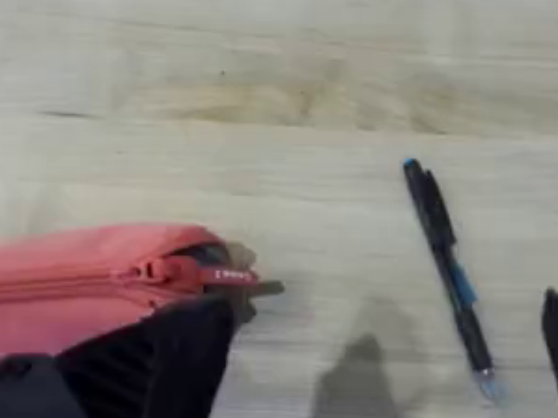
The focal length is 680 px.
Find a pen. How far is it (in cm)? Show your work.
Location: (422, 185)
Endpoints: (413, 159), (497, 398)
Apparent size = √((497 - 413)² + (398 - 159)²) = 253 px
True size ≈ 14.4 cm
Depth = focal length × true size / apparent size = 680 × 14.4 / 253 = 38.7 cm
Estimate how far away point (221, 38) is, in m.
0.430
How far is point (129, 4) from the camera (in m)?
0.438
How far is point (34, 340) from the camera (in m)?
0.314
